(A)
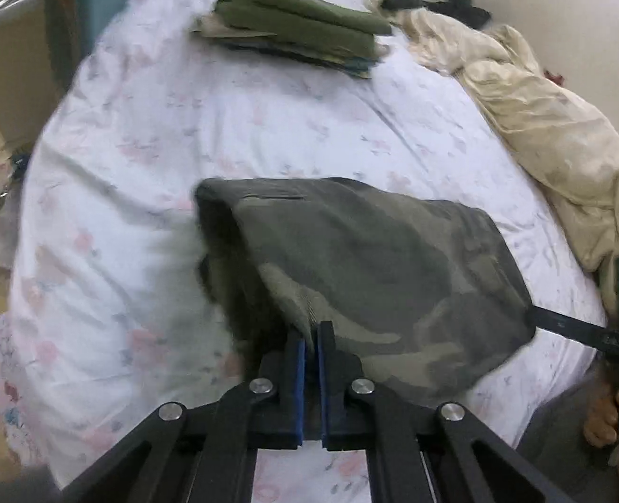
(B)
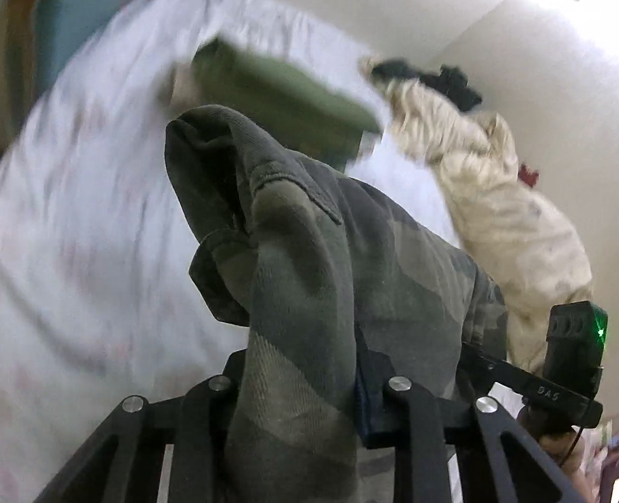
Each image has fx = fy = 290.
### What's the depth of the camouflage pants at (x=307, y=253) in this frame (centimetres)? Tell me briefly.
Its depth is about 9.5 centimetres.

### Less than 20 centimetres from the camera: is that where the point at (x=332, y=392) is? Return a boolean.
true

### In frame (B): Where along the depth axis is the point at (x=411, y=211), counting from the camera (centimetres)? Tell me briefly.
The camera is 62.8 centimetres from the point at (x=411, y=211).

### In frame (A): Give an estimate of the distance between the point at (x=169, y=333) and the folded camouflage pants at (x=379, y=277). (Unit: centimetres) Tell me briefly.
I get 16.3 centimetres.

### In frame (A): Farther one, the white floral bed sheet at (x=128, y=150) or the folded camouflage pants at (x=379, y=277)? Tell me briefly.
Probably the white floral bed sheet.

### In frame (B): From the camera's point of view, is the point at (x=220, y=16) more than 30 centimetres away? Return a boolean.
true

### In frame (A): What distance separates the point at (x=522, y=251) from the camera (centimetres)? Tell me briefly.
43.1 centimetres from the camera.

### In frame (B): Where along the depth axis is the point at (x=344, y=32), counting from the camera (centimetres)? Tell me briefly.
Approximately 122.7 centimetres.

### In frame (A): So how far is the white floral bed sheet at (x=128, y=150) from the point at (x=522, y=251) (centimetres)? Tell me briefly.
Roughly 61.7 centimetres.

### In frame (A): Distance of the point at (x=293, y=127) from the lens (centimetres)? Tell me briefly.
Somewhere near 35.9 centimetres.

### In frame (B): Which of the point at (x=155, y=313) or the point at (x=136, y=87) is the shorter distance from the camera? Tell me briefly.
The point at (x=155, y=313), I think.

